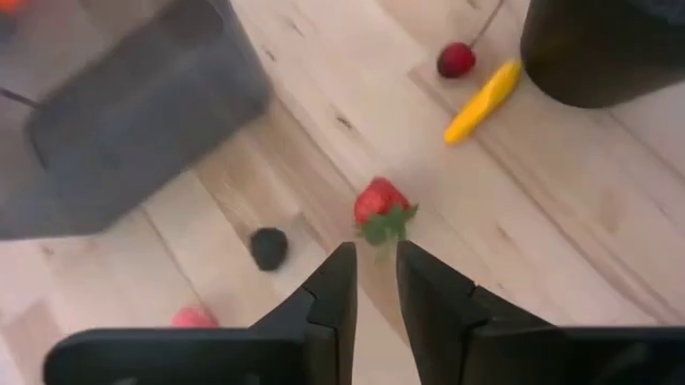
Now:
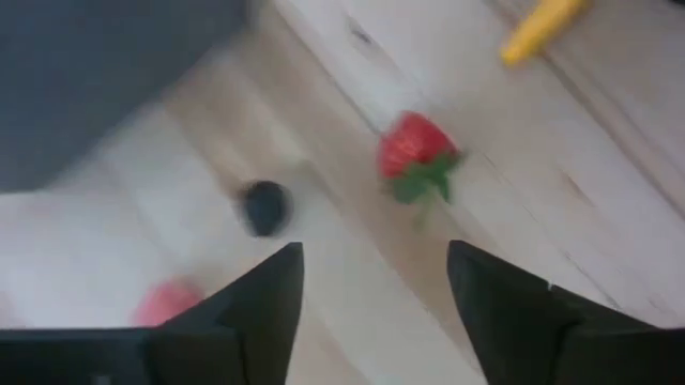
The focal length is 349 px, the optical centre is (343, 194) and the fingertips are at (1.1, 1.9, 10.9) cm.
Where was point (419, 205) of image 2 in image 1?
[383, 248]
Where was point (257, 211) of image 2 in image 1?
[264, 250]
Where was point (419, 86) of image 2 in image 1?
[385, 158]
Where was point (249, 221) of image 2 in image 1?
[258, 259]
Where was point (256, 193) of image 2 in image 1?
[264, 236]
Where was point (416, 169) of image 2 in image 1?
[382, 220]
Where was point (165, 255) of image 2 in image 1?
[190, 285]
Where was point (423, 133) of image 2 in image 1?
[386, 192]
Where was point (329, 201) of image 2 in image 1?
[318, 244]
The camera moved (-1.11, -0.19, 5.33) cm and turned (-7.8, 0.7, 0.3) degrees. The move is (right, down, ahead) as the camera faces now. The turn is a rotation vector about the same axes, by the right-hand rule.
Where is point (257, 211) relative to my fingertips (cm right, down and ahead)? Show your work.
Same point in image 1: (264, 250)
Lens distortion: small
Corrected for the turn = (264, 250) rotated by (7.8, -0.7, -0.3) degrees = (261, 203)
Parallax in y = 203 − 211 = -8 px, too small to triangulate
Depth ≈ 15.6 cm
Right of the camera = (x − centre x) × depth / focal length = (257 − 343) × 15.6 / 349 = -3.8 cm
Down from the camera = (y − centre y) × depth / focal length = (211 − 194) × 15.6 / 349 = 0.8 cm
From the fingertips = (right, down, depth) − fingertips = (-3.8, 0.8, 15.6) − (1.1, 1.9, 10.9) = (-4.9, -1.1, 4.7) cm
Is that point where the fingertips would close? no
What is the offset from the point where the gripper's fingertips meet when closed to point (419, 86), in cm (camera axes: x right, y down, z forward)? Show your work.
Same point in image 1: (385, 158)
Lens distortion: small
Corrected for the turn = (385, 158) rotated by (7.8, -0.7, -0.3) degrees = (381, 109)
Parallax in x = 381 − 419 = -38 px
Pixels from centre = 381 − 343 = 38 px
Depth = (focal length × move right − pixels from centre × move ahead) / parallax = (349 × (-1.11) − 38 × 5.33) / (-38) = (-387.39 − 202.54) / (-38) = -589.93 / (-38) = 15.5 cm
Right of the camera = (x − centre x) × depth / focal length = (419 − 343) × 15.5 / 349 = 3.4 cm
Down from the camera = (y − centre y) × depth / focal length = (86 − 194) × 15.5 / 349 = -4.8 cm
From the fingertips = (right, down, depth) − fingertips = (3.4, -4.8, 15.5) − (1.1, 1.9, 10.9) = (2.3, -6.7, 4.6) cm
Is that point where the fingertips would close? no
